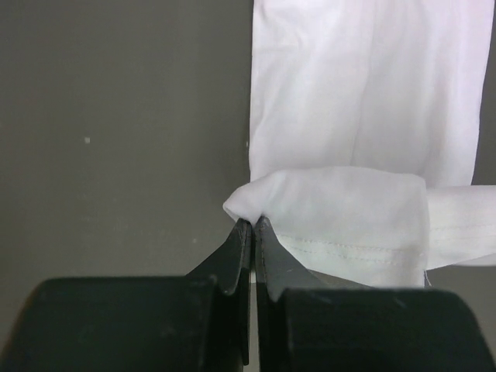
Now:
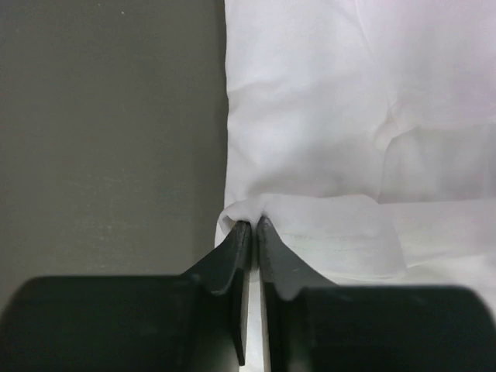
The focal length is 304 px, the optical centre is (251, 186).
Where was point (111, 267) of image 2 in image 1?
[155, 76]
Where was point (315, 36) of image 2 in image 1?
out of view
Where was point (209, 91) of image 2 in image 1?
out of view
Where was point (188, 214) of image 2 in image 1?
[222, 28]
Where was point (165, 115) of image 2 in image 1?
out of view
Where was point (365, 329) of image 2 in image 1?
on the gripper
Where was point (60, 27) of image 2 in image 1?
out of view
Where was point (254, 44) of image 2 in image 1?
out of view
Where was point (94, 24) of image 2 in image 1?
out of view
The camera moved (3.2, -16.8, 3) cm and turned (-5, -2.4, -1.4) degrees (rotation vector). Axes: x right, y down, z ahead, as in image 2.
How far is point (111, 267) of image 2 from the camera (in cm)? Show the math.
Same point in image 1: (155, 76)
Lens distortion: small
Without the rotation = (155, 76) rotated by (5, 2.4, 1.4) degrees = (169, 44)
Shift in y = 44 - 267 = -223 px
Pixels from centre = 44 - 186 = -142 px
Depth = (focal length · move down - pixels from centre · move ahead) / shift = (304 · (-16.8) - (-142) · 3) / (-223) = (-5107.2 - (-426)) / (-223) = -4681.2 / (-223) = 21.0 cm
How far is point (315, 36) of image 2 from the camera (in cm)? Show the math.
Same point in image 1: out of view, so can't triangulate
Depth by eye ≈ 17.7 cm
